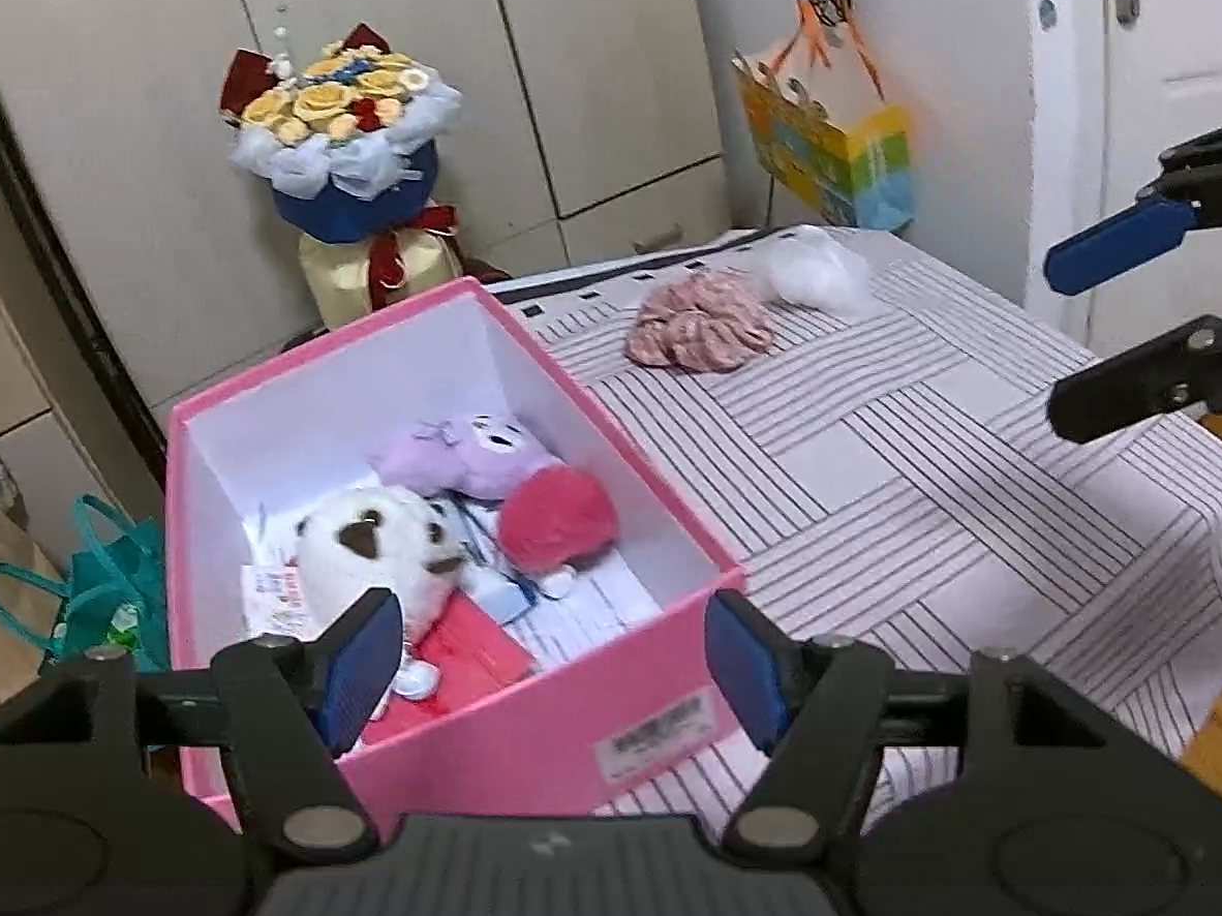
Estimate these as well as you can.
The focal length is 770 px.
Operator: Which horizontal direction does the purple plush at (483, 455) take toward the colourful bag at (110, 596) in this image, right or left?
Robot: left
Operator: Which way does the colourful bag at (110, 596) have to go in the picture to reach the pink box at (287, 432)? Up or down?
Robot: up
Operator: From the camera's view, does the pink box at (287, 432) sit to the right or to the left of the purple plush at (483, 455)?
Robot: left
